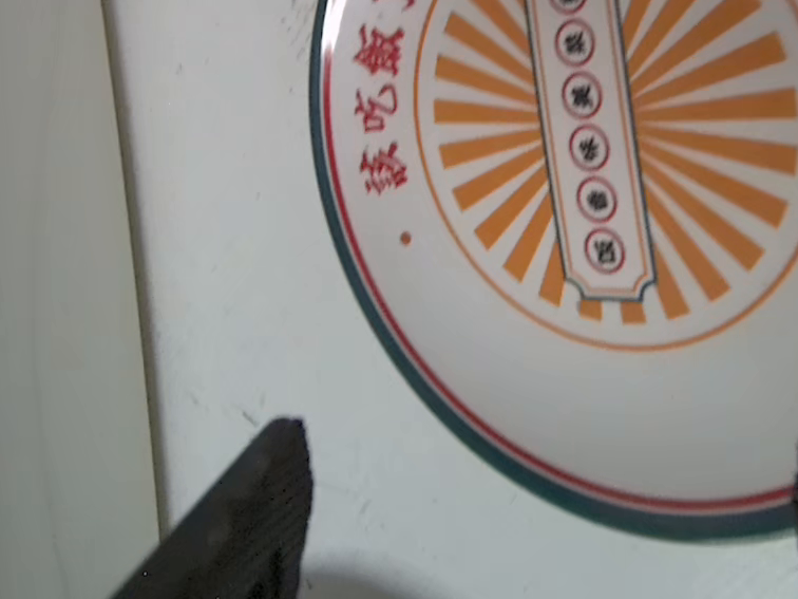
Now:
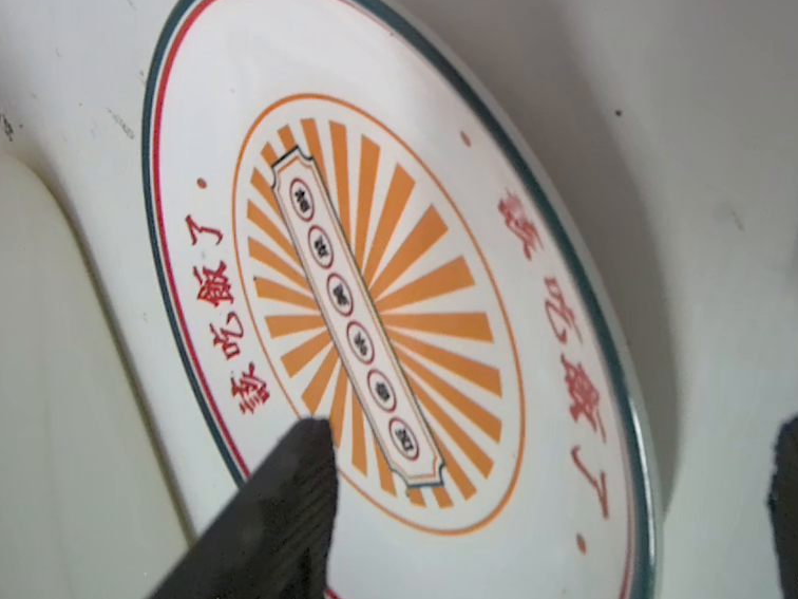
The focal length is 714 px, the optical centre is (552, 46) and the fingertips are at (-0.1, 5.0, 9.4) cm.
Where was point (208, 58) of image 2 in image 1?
out of view
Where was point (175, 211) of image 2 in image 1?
out of view
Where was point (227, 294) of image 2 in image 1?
[391, 64]
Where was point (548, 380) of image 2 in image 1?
out of view
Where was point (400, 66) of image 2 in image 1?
out of view
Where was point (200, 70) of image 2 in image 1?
out of view
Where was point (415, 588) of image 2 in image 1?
[558, 395]
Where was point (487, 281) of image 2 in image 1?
out of view
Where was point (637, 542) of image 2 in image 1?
out of view
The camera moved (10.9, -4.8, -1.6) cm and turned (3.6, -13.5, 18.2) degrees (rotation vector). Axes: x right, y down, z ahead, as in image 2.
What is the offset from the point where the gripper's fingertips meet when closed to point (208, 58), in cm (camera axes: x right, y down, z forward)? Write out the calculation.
Match in image 1: out of view, so can't triangulate
Depth by eye ≈ 18.6 cm
Right of the camera = (x − centre x) × depth / focal length = (208 − 552) × 18.6 / 714 = -9.0 cm
Down from the camera = (y − centre y) × depth / focal length = (58 − 46) × 18.6 / 714 = 0.3 cm
Offset = (right, down, depth) − fingertips = (-9.0, 0.3, 18.6) − (-0.1, 5.0, 9.4) = (-8.9, -4.7, 9.2) cm
Between the fingers? no
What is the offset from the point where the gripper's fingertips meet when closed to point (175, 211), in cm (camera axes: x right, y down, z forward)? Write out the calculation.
Match in image 1: out of view, so can't triangulate
Depth by eye ≈ 21.8 cm
Right of the camera ≈ -11.5 cm
Down from the camera ≈ 4.7 cm
Offset = (right, down, depth) − fingertips = (-11.5, 4.7, 21.8) − (-0.1, 5.0, 9.4) = (-11.4, -0.3, 12.4) cm
Between the fingers? no
